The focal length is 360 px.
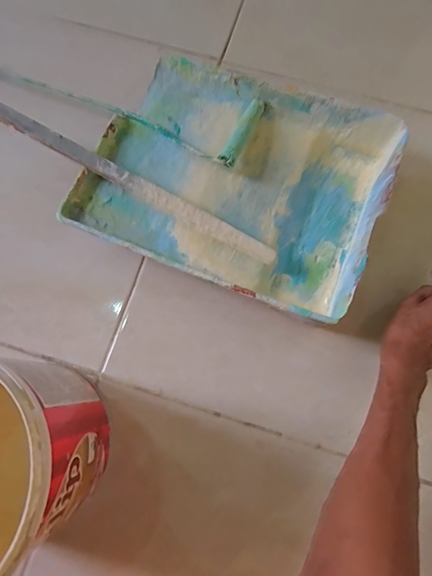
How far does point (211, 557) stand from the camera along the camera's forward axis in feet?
1.298

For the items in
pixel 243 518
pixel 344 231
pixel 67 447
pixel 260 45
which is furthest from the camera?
pixel 260 45

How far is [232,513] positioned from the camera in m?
0.409

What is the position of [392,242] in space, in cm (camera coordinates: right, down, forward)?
(23.7, -6.1, 48.6)

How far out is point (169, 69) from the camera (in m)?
0.507

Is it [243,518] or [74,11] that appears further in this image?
[74,11]

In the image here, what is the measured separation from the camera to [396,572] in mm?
230

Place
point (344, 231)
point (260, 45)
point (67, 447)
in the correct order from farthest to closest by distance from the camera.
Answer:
point (260, 45) > point (344, 231) > point (67, 447)

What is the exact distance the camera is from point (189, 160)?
19.20 inches

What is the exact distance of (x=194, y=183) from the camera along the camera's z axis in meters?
0.483

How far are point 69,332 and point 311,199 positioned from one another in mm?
369

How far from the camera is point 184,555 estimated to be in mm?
397

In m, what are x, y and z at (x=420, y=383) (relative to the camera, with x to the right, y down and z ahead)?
(0.209, 0.098, 0.369)

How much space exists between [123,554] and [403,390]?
1.132 ft

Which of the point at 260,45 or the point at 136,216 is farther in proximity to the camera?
the point at 260,45

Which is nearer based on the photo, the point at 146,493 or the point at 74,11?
the point at 146,493

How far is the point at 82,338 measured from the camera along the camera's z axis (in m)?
0.462

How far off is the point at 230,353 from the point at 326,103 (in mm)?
344

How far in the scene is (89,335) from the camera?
46.3 cm

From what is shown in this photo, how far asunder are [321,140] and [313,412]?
1.206 ft

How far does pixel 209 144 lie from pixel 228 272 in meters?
0.192

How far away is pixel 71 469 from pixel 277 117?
48.9cm

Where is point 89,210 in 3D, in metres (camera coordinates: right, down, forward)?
(-0.160, -0.098, 0.458)
